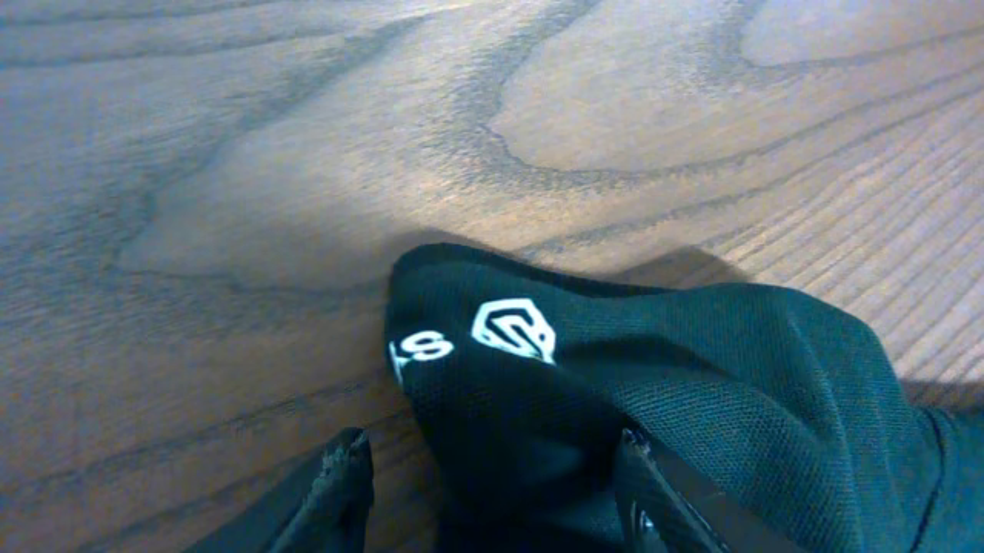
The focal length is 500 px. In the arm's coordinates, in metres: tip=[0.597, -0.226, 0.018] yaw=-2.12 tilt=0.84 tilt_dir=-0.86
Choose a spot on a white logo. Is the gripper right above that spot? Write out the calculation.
White logo: at (511, 327)
Going straight down, the gripper lands at: (484, 453)
Offset right in the picture ~ 0.004 m
Offset up in the picture ~ 0.025 m
Picture right, in the arm's axes = (cos(yaw), sin(yaw)) = (cos(-2.12), sin(-2.12)) = (-0.522, -0.853)
Picture up, in the arm's axes = (-sin(yaw), cos(yaw)) = (0.853, -0.522)
Move = offset right * picture right + offset up * picture up = 0.004 * (-0.522, -0.853) + 0.025 * (0.853, -0.522) = (0.019, -0.016) m
Target = tip + move = (0.597, -0.226) + (0.019, -0.016) = (0.616, -0.242) m
Distance to move = sqrt(0.019**2 + (-0.016)**2) = 0.025 m
Lined up (within 0.02 m)? 0.025 >= 0.02, so no
